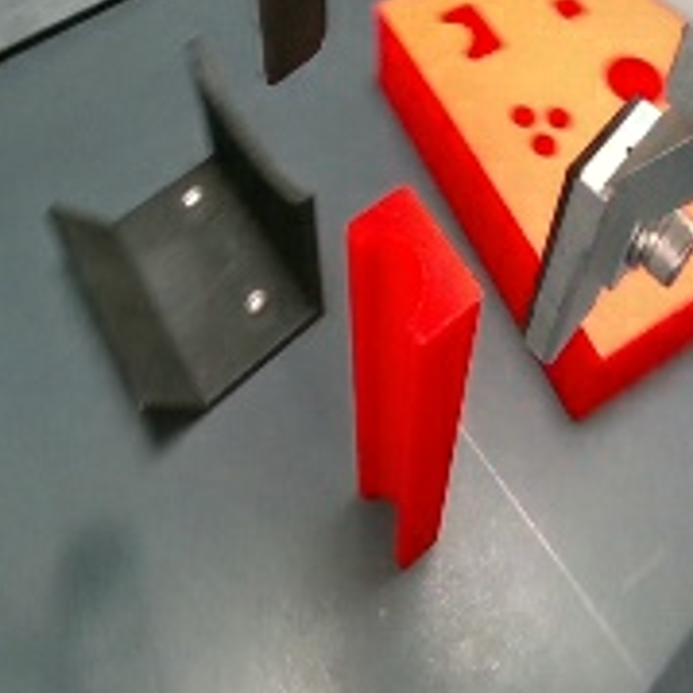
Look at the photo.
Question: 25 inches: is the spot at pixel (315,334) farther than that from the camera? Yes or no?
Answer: No

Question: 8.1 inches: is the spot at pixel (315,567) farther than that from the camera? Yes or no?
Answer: Yes

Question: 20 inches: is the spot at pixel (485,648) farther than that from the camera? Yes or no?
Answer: No

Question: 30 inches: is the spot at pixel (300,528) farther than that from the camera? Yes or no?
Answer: No

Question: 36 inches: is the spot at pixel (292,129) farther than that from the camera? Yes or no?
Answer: No

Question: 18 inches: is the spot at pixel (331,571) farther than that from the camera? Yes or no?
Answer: No

